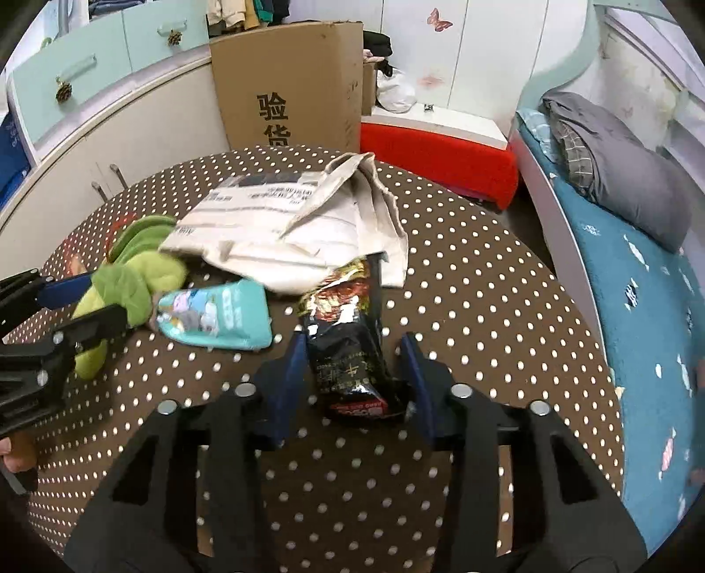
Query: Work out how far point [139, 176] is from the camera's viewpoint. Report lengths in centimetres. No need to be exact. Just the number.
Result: 54
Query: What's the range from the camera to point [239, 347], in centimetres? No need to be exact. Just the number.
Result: 12
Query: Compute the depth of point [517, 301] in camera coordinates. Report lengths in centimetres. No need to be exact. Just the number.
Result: 14
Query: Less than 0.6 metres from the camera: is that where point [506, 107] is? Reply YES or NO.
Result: NO
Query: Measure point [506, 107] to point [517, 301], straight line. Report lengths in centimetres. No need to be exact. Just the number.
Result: 150
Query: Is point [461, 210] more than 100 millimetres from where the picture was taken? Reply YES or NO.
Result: YES
